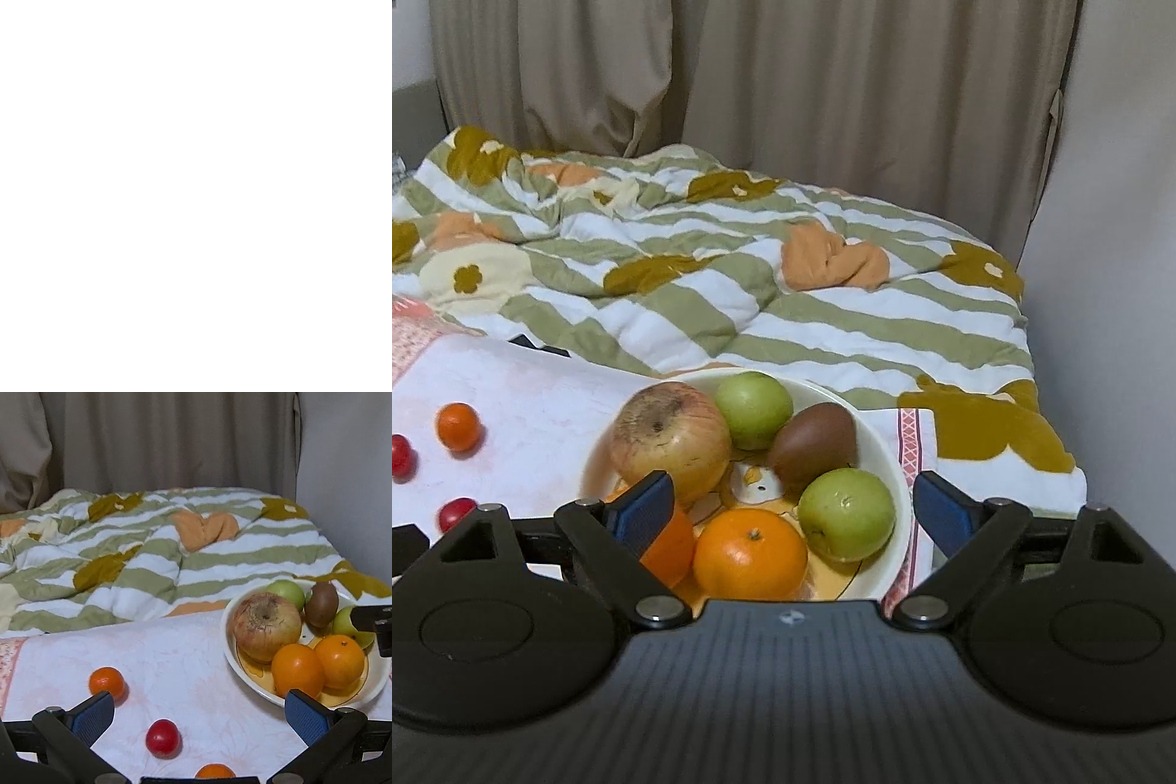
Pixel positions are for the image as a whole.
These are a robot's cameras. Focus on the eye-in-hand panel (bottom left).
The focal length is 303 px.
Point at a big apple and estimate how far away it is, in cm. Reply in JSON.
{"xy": [267, 626], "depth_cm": 28.9}
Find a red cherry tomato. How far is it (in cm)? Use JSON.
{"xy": [163, 739], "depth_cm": 24.7}
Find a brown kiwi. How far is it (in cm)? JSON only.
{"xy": [321, 604], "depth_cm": 33.1}
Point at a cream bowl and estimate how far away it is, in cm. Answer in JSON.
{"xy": [379, 682], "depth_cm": 26.8}
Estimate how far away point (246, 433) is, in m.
1.198
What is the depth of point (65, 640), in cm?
35.9
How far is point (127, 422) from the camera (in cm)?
107.0
